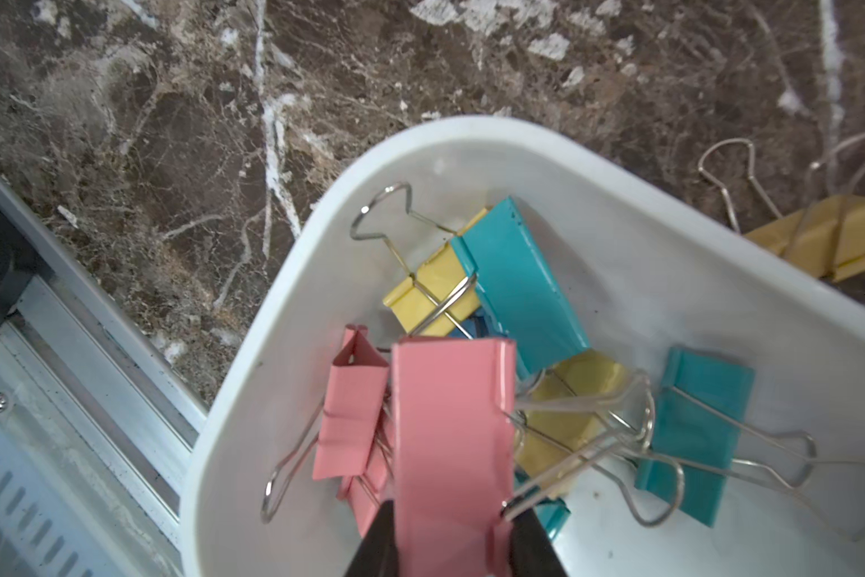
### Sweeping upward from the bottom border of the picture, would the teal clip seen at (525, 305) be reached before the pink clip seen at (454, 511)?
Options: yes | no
no

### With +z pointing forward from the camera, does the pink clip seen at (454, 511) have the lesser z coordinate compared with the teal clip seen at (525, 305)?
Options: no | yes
yes

